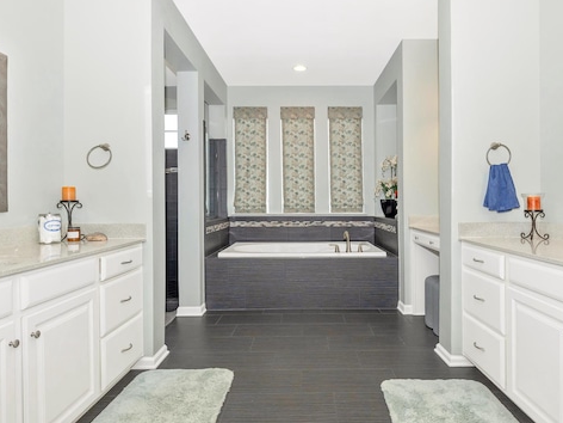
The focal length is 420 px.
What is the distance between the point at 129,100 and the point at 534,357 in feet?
9.01

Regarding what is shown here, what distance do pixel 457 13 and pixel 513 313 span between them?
1.93 metres

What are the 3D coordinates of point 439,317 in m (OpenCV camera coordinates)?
(1.17, 0.78, 3.02)

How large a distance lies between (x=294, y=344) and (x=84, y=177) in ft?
6.19

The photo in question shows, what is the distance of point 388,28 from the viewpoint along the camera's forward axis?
3652 millimetres

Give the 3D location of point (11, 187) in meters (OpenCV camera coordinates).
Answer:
(-1.48, -0.14, 2.41)

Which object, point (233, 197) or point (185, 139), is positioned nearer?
point (185, 139)

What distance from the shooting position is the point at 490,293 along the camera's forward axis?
7.41ft

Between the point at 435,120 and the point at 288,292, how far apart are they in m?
2.24

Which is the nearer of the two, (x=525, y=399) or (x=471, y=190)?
(x=525, y=399)

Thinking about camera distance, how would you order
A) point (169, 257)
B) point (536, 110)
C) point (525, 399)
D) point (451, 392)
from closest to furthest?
point (525, 399) < point (451, 392) < point (536, 110) < point (169, 257)

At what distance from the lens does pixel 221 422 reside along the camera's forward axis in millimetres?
2068

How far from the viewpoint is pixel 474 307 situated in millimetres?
2489

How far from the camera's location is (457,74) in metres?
2.70

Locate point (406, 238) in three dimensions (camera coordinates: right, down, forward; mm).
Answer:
(1227, 262, 4020)

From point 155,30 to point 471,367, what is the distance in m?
3.07

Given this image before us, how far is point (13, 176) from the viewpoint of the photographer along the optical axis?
243 cm

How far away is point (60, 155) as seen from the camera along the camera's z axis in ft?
9.37

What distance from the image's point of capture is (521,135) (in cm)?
268

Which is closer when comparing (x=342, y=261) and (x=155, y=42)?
(x=155, y=42)

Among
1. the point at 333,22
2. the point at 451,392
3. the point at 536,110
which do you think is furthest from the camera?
the point at 333,22

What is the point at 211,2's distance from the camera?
3250 mm

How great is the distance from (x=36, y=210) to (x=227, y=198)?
3010 millimetres
